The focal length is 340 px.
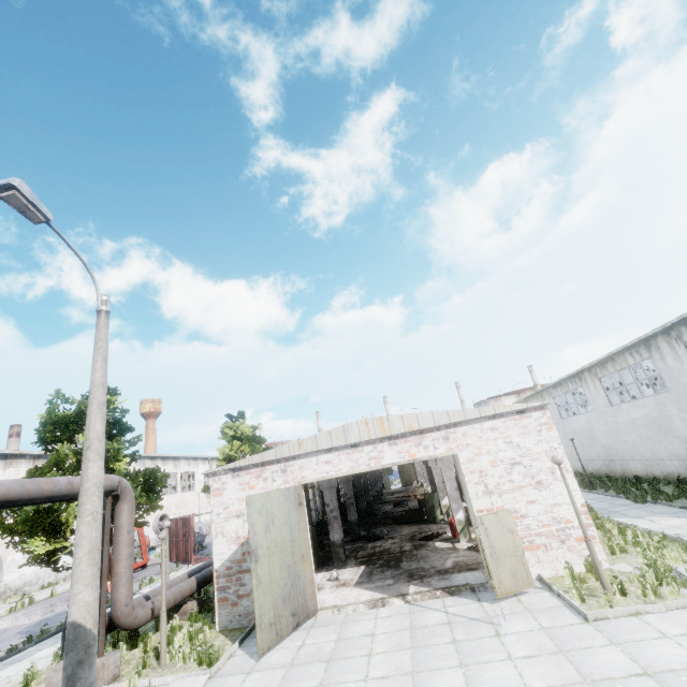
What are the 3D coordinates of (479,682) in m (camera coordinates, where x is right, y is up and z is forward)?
(2.55, -6.35, 6.45)

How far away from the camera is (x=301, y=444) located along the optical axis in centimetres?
1269

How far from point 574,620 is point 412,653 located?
3.78 meters

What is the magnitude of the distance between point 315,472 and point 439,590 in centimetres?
537

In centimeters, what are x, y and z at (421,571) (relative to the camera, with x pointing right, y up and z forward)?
(294, -862, 1298)

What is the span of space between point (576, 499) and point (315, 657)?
29.5 ft

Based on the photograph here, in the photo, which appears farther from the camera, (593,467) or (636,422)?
(593,467)

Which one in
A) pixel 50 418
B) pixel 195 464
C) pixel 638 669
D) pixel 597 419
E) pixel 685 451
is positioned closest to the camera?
pixel 638 669

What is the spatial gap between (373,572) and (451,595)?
4.39 meters

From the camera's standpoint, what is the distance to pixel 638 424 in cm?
2180

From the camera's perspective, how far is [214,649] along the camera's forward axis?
30.1ft

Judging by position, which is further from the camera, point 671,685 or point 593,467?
point 593,467

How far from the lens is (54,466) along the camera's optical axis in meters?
11.8

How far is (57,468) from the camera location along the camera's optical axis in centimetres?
1252

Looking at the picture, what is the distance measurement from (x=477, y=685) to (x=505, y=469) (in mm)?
6354

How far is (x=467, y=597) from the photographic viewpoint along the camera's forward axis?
10.2 metres

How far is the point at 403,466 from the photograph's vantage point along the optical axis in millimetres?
56719

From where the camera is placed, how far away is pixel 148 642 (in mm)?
10883

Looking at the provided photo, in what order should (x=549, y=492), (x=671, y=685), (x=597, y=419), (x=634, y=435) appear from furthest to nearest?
(x=597, y=419) > (x=634, y=435) > (x=549, y=492) > (x=671, y=685)

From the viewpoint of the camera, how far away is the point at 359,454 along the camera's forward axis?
12492 mm

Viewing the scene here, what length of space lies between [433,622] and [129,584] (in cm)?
910

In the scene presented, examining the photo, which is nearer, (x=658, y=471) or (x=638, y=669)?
(x=638, y=669)

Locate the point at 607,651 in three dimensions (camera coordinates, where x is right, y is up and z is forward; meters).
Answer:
(5.07, -5.92, 6.61)
